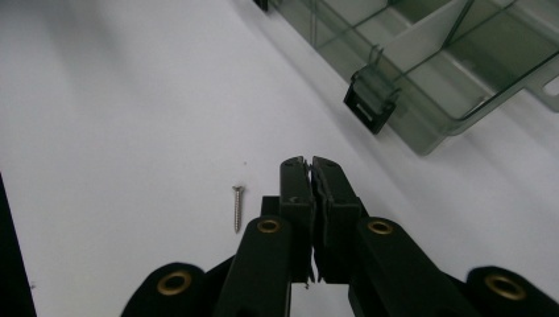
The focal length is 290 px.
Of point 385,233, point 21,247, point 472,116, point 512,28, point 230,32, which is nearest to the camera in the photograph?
point 385,233

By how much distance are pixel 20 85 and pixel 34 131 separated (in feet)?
0.15

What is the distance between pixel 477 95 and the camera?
0.534 feet

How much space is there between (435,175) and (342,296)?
7.9 cm

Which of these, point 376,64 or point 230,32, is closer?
point 376,64

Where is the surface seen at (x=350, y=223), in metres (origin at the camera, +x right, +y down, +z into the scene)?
(0.018, 0.016, 0.071)

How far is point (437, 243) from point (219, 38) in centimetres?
18.4

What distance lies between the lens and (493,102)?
0.12m

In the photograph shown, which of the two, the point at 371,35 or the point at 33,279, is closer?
the point at 33,279

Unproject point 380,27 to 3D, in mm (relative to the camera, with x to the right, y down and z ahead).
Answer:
(67, -87, 189)

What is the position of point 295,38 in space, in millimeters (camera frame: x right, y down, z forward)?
(12, -81, 194)

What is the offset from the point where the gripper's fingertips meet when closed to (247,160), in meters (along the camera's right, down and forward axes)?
(-0.027, -0.005, 0.053)

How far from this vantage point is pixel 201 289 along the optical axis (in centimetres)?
5.3

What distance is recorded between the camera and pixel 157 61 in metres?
0.20

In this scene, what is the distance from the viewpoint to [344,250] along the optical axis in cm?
7.3

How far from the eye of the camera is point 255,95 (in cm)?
18.1

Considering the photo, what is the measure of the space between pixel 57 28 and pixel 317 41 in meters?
0.21

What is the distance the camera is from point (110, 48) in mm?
211

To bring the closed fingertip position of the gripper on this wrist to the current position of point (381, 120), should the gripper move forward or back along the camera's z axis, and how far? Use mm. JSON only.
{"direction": "forward", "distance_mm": 32}

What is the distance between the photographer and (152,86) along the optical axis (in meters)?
0.19

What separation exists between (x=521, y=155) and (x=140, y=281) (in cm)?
20.9

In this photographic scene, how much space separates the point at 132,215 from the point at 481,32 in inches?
8.42

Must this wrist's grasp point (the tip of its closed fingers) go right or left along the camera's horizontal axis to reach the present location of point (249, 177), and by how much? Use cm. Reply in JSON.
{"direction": "left", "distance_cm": 2.5}

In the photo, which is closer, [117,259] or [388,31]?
[117,259]

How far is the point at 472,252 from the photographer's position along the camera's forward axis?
0.13 meters

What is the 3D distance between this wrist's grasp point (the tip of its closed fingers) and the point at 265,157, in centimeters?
5.5

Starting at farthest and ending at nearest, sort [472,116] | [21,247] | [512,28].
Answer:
[21,247], [512,28], [472,116]
